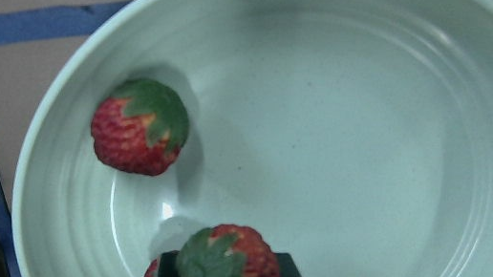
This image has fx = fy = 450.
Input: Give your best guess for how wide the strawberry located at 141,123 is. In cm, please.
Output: 2.9 centimeters
